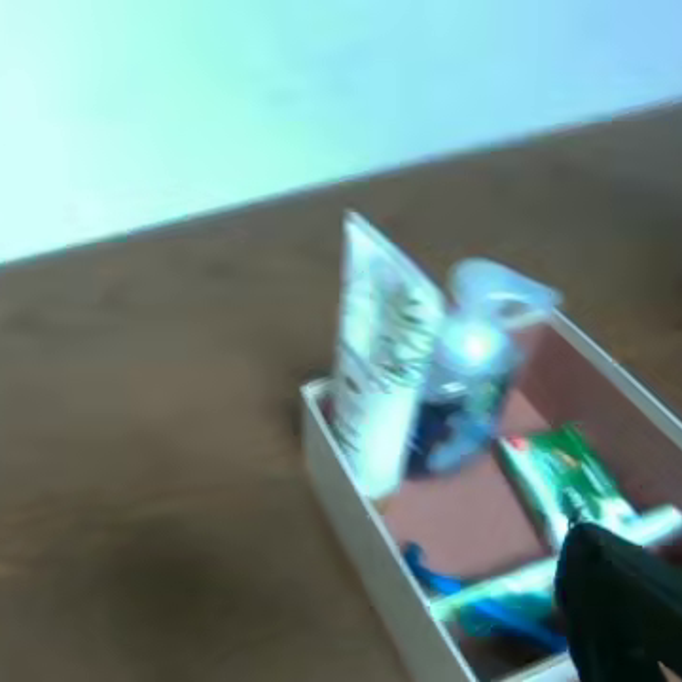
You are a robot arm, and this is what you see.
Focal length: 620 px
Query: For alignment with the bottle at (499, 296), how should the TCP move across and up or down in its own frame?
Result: 13.4 cm right, 5.2 cm down
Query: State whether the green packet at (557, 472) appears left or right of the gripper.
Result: Right
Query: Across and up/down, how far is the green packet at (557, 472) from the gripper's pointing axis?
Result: 20.2 cm right, 18.4 cm down
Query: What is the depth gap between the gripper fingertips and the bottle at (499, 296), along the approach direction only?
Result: ~24.1 cm
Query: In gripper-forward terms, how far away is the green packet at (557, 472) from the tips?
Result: ~25.6 cm
